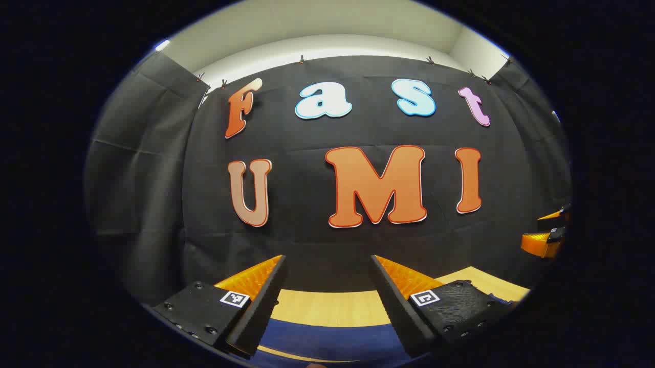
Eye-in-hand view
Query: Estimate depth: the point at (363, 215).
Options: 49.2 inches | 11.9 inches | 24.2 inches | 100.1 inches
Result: 24.2 inches
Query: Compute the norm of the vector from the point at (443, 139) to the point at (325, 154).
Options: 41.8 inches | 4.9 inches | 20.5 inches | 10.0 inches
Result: 20.5 inches
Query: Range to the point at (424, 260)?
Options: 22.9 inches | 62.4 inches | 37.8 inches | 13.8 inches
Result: 22.9 inches
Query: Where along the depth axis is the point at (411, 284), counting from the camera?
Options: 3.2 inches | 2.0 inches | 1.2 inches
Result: 3.2 inches
